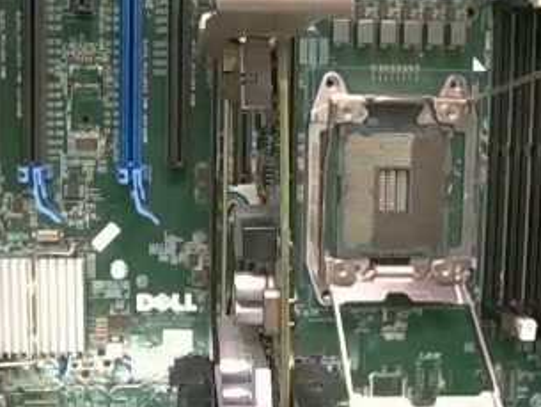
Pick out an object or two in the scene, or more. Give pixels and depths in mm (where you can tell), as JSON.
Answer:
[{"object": "green board", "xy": [87, 212], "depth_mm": 296}, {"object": "gpu", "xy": [256, 194]}]

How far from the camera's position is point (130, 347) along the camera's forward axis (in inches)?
12.07

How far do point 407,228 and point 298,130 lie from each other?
6.5 centimetres

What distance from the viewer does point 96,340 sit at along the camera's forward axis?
0.997 ft

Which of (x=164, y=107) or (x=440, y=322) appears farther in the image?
(x=440, y=322)

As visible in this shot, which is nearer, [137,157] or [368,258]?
[137,157]

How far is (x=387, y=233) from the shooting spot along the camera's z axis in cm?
31.7

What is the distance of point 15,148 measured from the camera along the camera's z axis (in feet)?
0.945

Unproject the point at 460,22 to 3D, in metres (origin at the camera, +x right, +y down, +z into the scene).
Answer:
(0.083, -0.080, 0.310)

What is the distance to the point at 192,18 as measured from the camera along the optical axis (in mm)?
293

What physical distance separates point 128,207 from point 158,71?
0.195ft

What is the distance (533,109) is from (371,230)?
0.299 feet

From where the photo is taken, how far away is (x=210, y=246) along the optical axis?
0.307 m

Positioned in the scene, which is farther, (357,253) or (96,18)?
(357,253)

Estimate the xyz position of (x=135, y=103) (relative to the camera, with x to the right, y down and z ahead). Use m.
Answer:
(-0.057, -0.042, 0.289)

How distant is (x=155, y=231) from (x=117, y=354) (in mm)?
56

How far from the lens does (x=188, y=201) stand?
30.3 centimetres

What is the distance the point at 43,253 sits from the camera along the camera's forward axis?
29.0 cm
